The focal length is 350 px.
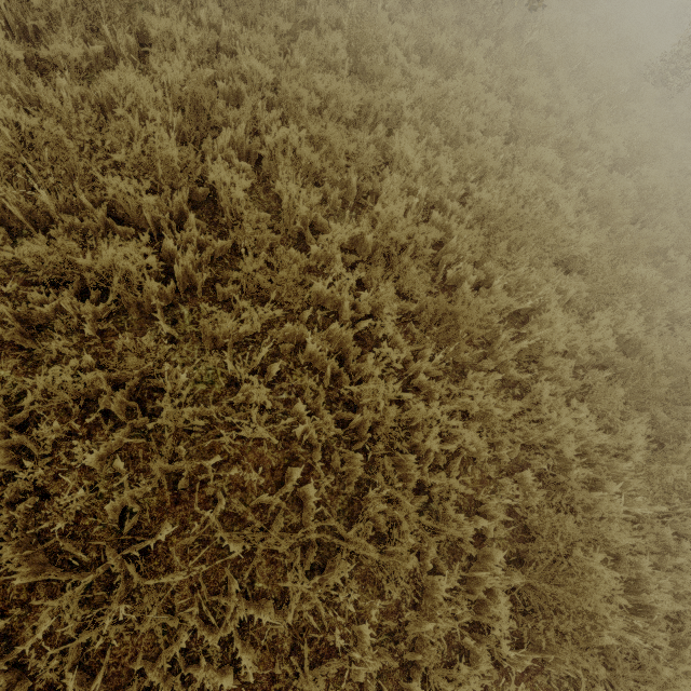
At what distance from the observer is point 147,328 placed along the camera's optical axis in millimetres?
3076

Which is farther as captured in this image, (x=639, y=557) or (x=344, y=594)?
(x=639, y=557)

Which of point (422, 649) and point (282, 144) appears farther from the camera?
point (282, 144)

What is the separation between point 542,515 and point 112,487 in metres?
3.65

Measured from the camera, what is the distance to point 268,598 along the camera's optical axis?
8.36ft

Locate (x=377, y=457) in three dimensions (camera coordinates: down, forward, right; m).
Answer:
(1.04, 3.21, 0.30)

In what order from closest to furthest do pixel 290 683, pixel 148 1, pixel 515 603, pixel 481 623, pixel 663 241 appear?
pixel 290 683 → pixel 481 623 → pixel 515 603 → pixel 148 1 → pixel 663 241

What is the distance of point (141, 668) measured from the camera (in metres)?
2.18

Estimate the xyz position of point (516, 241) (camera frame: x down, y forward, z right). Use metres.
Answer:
(-1.42, 4.72, 2.34)

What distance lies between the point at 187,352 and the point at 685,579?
5433 millimetres

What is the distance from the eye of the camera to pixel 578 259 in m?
5.26

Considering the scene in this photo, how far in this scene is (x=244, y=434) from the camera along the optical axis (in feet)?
8.82

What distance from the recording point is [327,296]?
3.66m

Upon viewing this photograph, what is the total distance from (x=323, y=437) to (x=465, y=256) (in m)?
3.01

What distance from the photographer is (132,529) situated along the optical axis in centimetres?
246

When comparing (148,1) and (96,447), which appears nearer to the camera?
(96,447)

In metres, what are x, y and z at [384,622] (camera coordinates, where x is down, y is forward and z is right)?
(2.17, 2.70, 0.31)

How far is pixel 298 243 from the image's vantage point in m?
4.06

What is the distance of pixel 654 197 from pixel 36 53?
33.4 feet

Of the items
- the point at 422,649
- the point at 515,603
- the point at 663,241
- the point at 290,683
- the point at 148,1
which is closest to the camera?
the point at 290,683

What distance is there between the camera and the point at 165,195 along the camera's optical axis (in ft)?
11.0

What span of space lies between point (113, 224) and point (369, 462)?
3249 mm

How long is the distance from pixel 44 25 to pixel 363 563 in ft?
20.9
